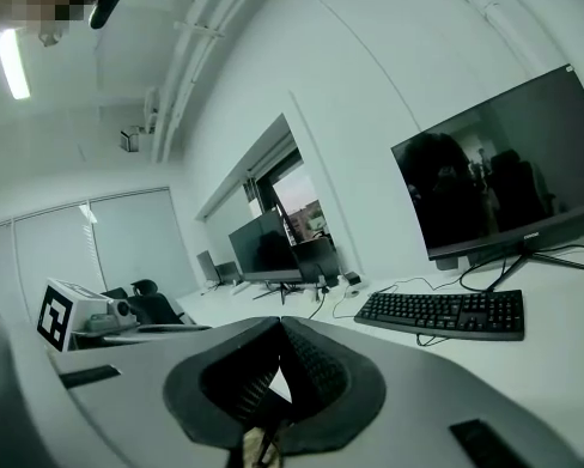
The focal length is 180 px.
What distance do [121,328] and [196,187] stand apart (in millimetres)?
2507

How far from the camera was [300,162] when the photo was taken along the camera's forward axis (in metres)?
1.34

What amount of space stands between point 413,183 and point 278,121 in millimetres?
931

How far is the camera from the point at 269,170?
1504 millimetres

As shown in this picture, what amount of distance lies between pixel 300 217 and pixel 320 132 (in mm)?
742

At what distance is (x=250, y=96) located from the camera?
45.28 inches

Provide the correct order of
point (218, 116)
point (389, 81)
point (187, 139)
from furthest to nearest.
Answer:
1. point (187, 139)
2. point (218, 116)
3. point (389, 81)

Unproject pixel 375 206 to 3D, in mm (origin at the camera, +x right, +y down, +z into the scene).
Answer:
(380, -124, 790)

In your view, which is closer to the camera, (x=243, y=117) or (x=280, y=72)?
(x=280, y=72)

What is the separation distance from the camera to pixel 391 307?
48.1 cm

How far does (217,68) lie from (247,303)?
221.4 cm

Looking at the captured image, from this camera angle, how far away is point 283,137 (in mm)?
1251

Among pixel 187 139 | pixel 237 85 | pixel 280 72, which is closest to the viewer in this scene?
pixel 280 72

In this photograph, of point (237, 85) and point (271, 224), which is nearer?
point (271, 224)

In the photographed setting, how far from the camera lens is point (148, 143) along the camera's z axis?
82.92 inches

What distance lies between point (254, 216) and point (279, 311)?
1.11 meters

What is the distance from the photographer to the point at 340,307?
67.5 centimetres

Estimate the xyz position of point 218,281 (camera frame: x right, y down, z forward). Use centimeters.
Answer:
(-94.0, 62.1, 218.9)

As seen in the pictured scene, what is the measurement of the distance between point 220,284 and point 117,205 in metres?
1.85

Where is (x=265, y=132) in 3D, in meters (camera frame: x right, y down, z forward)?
(-0.179, -0.698, 1.135)

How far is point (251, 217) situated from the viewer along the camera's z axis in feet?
5.76

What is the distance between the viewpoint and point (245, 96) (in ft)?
3.90

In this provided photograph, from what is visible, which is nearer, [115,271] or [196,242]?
[115,271]
